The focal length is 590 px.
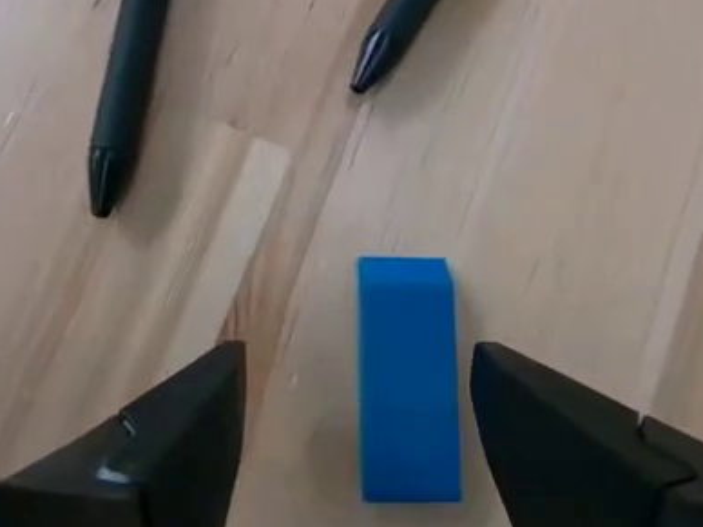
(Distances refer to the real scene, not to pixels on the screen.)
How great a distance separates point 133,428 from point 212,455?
1.4 centimetres

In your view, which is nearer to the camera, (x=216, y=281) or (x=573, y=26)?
(x=216, y=281)

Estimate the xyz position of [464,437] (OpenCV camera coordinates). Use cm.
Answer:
(2.4, 3.8, 12.8)

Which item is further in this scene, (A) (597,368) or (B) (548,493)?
(A) (597,368)

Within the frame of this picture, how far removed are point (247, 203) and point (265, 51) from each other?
37mm

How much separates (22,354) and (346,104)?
0.295ft

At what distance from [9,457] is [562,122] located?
0.14 meters

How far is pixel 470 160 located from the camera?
0.14 metres

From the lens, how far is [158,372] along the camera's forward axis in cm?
12.2

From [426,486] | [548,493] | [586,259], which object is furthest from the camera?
[586,259]

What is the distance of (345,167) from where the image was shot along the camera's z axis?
0.442 ft

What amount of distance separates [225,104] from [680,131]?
11.1 centimetres

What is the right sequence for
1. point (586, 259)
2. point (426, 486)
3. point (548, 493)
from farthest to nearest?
1. point (586, 259)
2. point (426, 486)
3. point (548, 493)

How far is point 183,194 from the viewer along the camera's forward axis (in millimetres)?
129

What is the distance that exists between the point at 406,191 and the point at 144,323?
0.07 m

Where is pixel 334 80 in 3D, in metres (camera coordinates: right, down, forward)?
(-0.004, -0.043, 0.138)

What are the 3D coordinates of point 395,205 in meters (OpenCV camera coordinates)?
(0.010, -0.013, 0.135)

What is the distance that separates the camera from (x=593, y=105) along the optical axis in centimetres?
14.6

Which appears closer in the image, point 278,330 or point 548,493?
point 548,493

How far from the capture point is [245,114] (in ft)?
0.44

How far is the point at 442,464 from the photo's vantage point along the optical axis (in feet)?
0.39

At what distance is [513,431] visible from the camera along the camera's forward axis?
8.9cm

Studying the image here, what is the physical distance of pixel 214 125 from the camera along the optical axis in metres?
0.13
